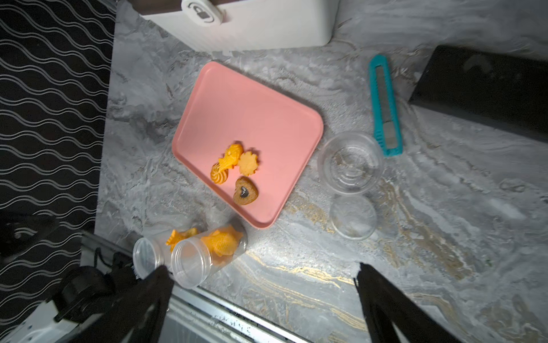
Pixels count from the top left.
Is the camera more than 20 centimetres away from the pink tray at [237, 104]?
yes
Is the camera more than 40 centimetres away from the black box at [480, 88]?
no
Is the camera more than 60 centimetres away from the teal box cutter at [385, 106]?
no
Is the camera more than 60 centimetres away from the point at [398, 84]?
no
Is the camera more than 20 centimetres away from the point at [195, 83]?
yes
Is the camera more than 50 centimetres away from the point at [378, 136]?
no
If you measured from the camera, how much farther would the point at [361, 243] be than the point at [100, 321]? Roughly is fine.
23 centimetres
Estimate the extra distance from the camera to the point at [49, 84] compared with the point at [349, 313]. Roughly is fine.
26 centimetres
